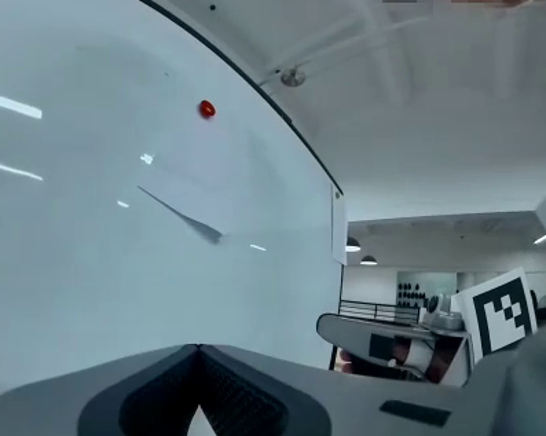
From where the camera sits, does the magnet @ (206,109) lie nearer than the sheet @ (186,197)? no
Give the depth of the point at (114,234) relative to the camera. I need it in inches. 6.7 in
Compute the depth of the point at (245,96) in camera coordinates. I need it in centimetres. 41.9 cm
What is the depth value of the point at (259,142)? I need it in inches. 17.1 in
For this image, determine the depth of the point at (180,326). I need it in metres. 0.223 m
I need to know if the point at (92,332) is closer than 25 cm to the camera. yes
